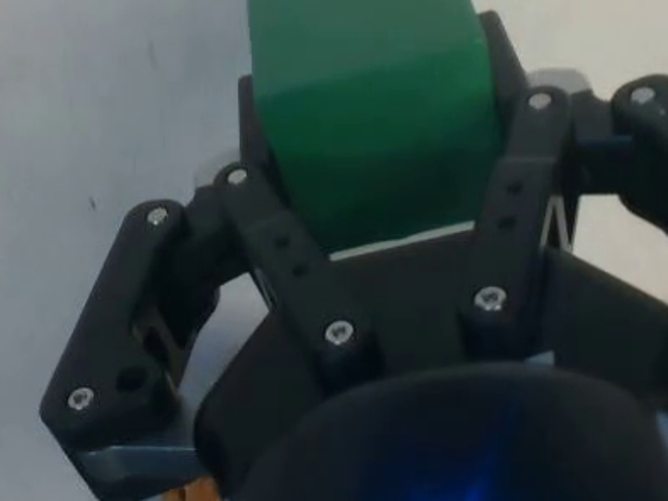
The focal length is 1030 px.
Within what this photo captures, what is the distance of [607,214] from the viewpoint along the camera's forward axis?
1.380ft

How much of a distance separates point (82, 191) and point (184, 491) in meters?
0.123

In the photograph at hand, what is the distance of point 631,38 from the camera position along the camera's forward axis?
37.4 centimetres

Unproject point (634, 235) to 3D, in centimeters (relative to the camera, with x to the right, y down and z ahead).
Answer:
(12.0, -0.6, 42.8)

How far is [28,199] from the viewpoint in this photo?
38.8 centimetres

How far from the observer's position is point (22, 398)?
450mm

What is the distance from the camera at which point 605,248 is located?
0.431 metres

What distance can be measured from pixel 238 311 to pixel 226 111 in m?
0.097

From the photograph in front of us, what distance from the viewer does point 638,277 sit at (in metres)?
0.441

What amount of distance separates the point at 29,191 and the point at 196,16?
0.096m

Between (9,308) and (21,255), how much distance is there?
1.11 inches

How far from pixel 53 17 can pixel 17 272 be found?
0.113 meters

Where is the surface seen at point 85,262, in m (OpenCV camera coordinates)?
(-0.099, 0.005, 0.408)

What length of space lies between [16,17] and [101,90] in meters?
0.038

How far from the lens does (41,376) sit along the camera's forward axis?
44.3 cm

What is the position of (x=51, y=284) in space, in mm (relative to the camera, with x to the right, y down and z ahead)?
(-115, 14, 414)

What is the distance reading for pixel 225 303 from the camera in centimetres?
43.0

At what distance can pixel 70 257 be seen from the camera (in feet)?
1.333
